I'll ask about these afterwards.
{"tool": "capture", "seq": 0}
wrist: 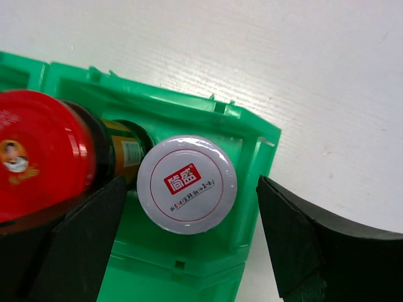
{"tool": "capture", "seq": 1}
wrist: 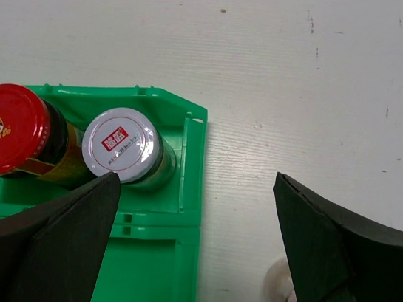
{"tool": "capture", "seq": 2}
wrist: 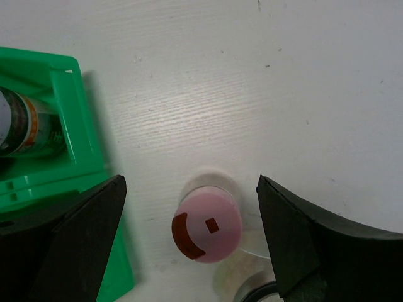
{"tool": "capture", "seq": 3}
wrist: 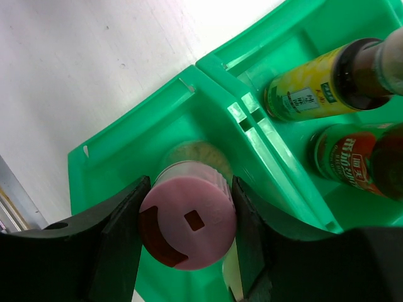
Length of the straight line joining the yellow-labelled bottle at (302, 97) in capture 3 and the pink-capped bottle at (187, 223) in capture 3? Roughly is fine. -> 112 millimetres
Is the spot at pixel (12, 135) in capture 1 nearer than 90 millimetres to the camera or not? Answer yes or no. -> No
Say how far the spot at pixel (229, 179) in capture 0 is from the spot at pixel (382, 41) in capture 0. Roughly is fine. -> 221 millimetres
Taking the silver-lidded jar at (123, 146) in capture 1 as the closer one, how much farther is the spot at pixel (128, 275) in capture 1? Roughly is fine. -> 70 millimetres
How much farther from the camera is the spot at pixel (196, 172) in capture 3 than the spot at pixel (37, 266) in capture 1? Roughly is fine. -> 31 millimetres
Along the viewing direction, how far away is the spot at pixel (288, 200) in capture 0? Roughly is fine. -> 103 millimetres
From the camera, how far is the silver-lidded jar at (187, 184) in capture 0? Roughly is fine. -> 148 millimetres
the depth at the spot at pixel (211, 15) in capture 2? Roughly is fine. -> 269 millimetres
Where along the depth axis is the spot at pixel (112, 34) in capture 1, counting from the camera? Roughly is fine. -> 365 millimetres
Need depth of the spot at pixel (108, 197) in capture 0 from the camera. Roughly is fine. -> 122 millimetres
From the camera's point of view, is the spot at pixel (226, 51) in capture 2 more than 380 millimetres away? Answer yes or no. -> No
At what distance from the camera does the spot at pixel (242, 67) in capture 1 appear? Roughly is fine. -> 343 millimetres
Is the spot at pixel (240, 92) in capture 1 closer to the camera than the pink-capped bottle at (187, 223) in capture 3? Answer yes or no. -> No
